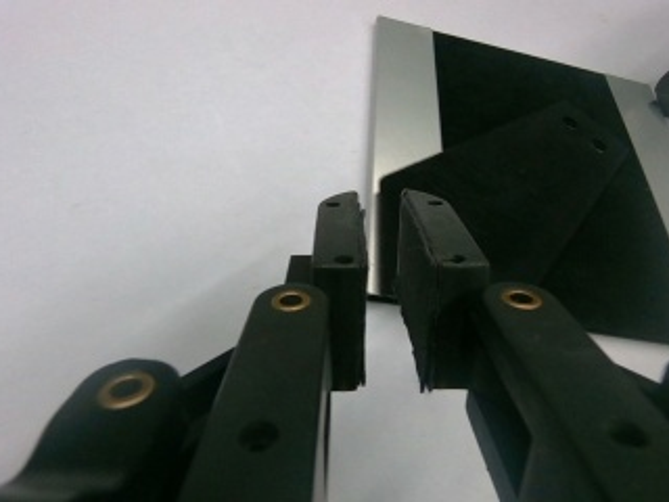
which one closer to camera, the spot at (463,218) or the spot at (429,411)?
The spot at (429,411)
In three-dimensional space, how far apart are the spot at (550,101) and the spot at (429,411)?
17.1 centimetres
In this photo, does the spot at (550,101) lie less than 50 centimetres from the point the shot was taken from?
Yes
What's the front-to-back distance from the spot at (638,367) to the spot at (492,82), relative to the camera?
6.7 centimetres
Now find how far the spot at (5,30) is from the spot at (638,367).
27.0 centimetres
